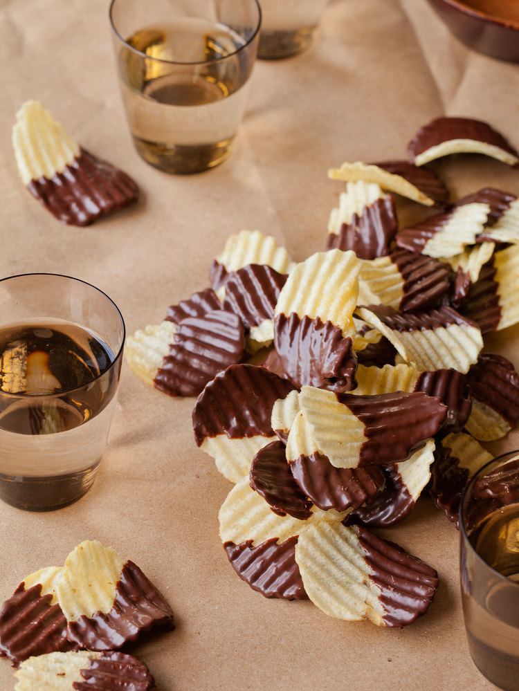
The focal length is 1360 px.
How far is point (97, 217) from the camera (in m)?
0.688
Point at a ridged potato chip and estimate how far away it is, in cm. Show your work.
Location: (149, 349)
Opposite edges: (135, 373), (165, 321)
Apparent size = sqrt((165 - 135)^2 + (373 - 321)^2) = 60 px
True size ≈ 2.8 cm
Distance = focal length * true size / apparent size = 1360 * 2.8 / 60 = 63.5 cm
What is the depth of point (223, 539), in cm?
55.9
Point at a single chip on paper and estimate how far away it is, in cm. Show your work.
Location: (363, 575)
Opposite edges: (295, 548), (430, 603)
Apparent size = sqrt((430 - 295)^2 + (603 - 548)^2) = 146 px
True size ≈ 5.8 cm
Distance = focal length * true size / apparent size = 1360 * 5.8 / 146 = 54.0 cm
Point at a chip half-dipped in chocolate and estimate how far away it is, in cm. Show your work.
Location: (66, 171)
Opposite edges: (15, 124), (115, 211)
Apparent size = sqrt((115 - 15)^2 + (211 - 124)^2) = 133 px
True size ≈ 6.8 cm
Distance = focal length * true size / apparent size = 1360 * 6.8 / 133 = 69.5 cm
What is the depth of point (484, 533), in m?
0.516
